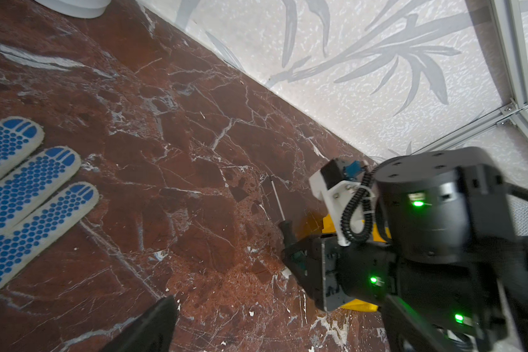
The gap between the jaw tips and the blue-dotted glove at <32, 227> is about 20.6cm.
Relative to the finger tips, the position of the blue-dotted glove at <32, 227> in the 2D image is higher.
